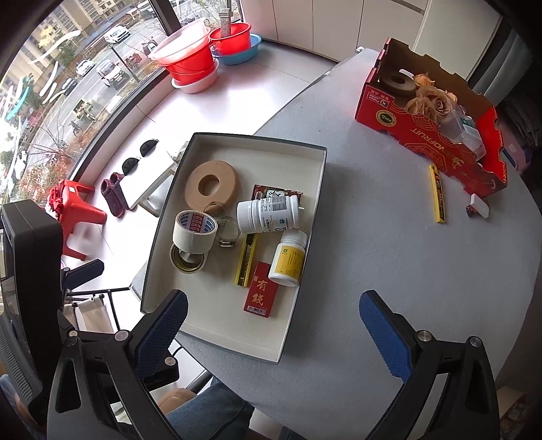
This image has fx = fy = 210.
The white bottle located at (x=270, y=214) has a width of 3.8 cm.
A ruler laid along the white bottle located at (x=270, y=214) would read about 6.8 cm.
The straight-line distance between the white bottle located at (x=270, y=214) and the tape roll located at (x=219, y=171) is 11.5 cm.
